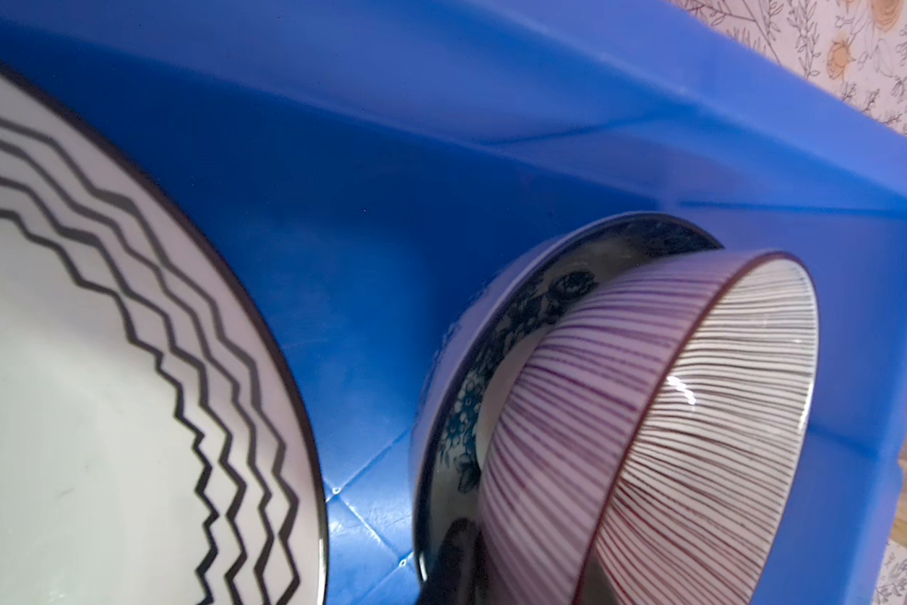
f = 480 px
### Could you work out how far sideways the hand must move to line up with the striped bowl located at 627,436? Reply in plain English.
From here, 0.7 inches right.

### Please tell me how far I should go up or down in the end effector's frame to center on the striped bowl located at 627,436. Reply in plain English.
Should be 1.4 inches up.

